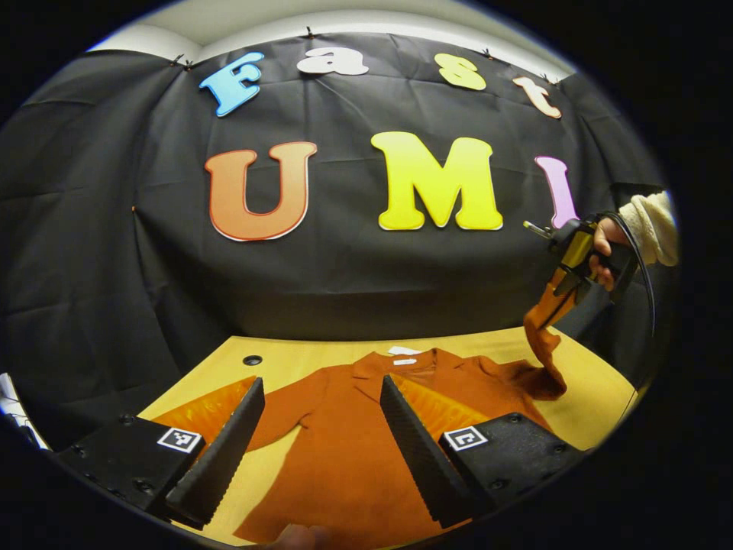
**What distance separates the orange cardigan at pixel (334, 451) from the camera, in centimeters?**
26.3 cm

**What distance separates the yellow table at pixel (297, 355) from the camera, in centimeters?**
58.3 cm

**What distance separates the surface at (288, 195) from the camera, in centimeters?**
54.5 cm

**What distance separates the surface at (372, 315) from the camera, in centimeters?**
62.3 cm

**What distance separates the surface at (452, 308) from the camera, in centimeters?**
62.4 cm

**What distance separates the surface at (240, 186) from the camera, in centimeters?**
53.1 cm

